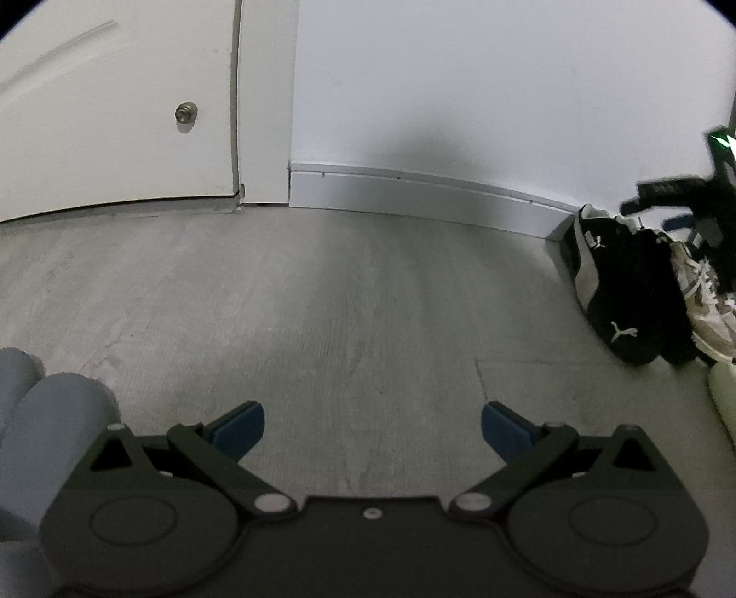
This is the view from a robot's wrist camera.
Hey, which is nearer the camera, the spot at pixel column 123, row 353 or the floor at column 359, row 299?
The spot at pixel column 123, row 353
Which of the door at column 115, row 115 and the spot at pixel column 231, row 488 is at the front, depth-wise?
The spot at pixel column 231, row 488
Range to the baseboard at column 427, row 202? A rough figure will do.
466 millimeters
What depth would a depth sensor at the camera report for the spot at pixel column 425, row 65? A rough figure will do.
345 millimeters
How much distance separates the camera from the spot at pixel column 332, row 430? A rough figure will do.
209 millimeters
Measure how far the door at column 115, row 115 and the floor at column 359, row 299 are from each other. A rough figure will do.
491 millimeters
